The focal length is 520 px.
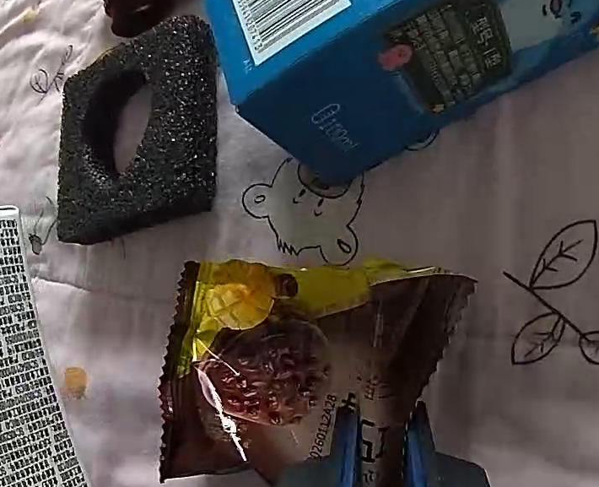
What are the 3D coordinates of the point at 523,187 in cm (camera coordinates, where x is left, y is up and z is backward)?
(-5.4, 1.4, -11.7)

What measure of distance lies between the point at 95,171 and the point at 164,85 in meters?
0.04

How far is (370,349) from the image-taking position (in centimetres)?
11.1

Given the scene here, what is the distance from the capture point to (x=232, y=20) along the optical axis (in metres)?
0.11

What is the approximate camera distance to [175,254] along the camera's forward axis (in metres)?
0.17

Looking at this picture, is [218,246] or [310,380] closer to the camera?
[310,380]

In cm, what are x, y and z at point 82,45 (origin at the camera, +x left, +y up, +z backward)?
(11.0, 10.0, -23.0)

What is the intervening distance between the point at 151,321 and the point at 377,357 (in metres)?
0.09

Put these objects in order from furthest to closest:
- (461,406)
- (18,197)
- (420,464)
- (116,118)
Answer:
(18,197)
(116,118)
(461,406)
(420,464)

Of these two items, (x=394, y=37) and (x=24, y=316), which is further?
(x=24, y=316)

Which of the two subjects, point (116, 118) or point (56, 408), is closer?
point (56, 408)

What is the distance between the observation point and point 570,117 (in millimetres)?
113

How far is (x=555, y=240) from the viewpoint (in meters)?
0.11

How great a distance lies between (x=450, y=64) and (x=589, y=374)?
7.8 cm

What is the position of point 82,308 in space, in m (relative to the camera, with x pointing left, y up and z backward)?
(0.086, -0.024, -0.190)

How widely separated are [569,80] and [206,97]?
0.359 ft

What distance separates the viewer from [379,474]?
0.10 meters

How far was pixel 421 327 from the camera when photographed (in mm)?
106

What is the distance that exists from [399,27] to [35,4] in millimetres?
287

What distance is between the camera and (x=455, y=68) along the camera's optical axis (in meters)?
0.11

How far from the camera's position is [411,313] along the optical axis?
4.25 inches

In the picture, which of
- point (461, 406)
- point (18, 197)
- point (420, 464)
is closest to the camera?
point (420, 464)

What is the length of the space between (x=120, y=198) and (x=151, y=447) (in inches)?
3.27
